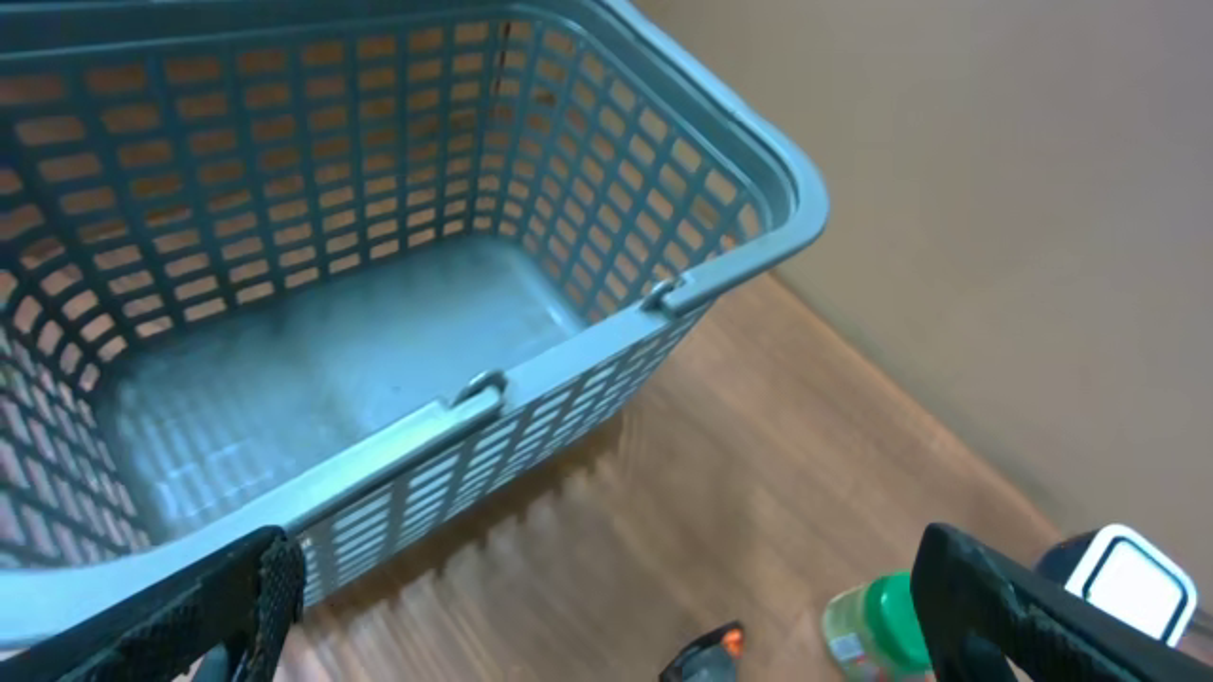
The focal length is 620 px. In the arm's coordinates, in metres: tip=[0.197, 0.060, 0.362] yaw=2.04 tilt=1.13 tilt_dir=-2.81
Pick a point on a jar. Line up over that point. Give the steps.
Jar: pixel (876, 626)
Spot straight below the gripper: below the image
Gap right in the image: about 0.296 m
Gap up in the image: about 0.076 m
Image right, in the arm's axes = (cos(yaw), sin(yaw)) = (cos(2.04), sin(2.04)) = (-0.452, 0.892)
Image up, in the arm's axes = (-sin(yaw), cos(yaw)) = (-0.892, -0.452)
Move = gap right * image right + gap up * image up = 0.296 * (-0.452, 0.892) + 0.076 * (-0.892, -0.452) = (-0.202, 0.230) m
New position = tip + move = (0.197, 0.060) + (-0.202, 0.230) = (-0.005, 0.290) m
Length of the move = sqrt((-0.202)^2 + 0.230^2) = 0.306 m
Already lined up (within 0.02 m)? 0.306 >= 0.02, so no
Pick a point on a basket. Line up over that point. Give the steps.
Basket: pixel (721, 190)
Spot straight below the gripper: below the image
Gap right in the image: about 0.122 m
Gap up in the image: about 0.305 m
Image right, in the arm's axes = (cos(yaw), sin(yaw)) = (cos(2.04), sin(2.04)) = (-0.452, 0.892)
Image up, in the arm's axes = (-sin(yaw), cos(yaw)) = (-0.892, -0.452)
Move = gap right * image right + gap up * image up = 0.122 * (-0.452, 0.892) + 0.305 * (-0.892, -0.452) = (-0.327, -0.029) m
New position = tip + move = (0.197, 0.060) + (-0.327, -0.029) = (-0.130, 0.031) m
Length of the move = sqrt((-0.327)^2 + (-0.029)^2) = 0.328 m
Already lined up (within 0.02 m)? 0.328 >= 0.02, so no
